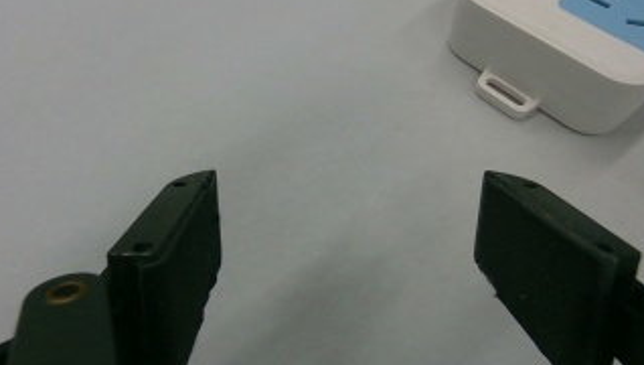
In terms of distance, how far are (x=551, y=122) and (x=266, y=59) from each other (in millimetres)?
112

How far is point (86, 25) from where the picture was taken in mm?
198

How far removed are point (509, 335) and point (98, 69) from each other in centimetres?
18.3

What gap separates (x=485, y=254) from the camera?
0.097 meters

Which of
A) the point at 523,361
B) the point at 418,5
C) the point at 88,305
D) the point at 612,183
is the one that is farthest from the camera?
the point at 418,5

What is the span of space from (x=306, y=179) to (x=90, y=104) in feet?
0.316

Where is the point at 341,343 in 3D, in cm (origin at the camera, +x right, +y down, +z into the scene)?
(0.5, 4.6, 12.7)

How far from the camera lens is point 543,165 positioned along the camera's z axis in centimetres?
15.0

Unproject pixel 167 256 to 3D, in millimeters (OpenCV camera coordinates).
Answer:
(-23, 11, 66)

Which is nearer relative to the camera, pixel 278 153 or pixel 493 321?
pixel 493 321

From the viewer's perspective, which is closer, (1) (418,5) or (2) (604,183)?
(2) (604,183)

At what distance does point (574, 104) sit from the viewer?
5.72 inches

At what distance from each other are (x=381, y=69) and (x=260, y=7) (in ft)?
0.217

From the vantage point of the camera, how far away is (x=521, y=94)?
15.6 cm

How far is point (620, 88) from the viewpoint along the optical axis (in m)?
0.131

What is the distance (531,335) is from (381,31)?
0.451 feet

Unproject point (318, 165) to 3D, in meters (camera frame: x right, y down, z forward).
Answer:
(-0.001, -0.006, 0.155)

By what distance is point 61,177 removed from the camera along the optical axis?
0.159 meters

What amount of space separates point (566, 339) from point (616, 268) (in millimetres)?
17

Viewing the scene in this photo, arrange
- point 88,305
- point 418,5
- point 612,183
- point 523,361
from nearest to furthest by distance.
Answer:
point 88,305 < point 523,361 < point 612,183 < point 418,5

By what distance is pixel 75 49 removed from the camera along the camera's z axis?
190mm

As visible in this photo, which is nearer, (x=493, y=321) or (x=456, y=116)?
(x=493, y=321)

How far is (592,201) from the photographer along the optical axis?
5.61 inches
